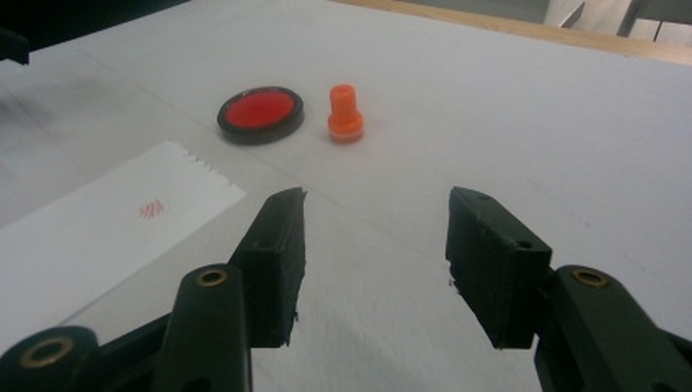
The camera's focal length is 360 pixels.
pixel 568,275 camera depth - 67mm
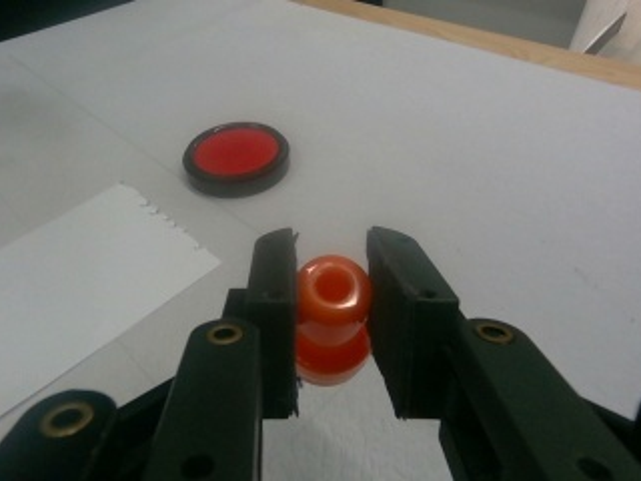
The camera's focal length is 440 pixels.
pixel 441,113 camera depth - 332mm
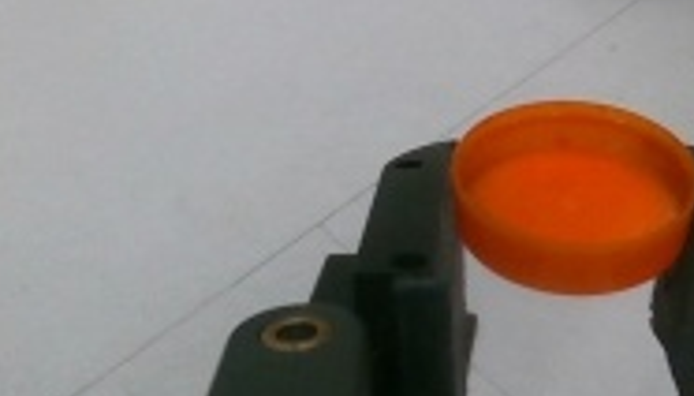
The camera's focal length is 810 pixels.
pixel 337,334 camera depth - 80mm
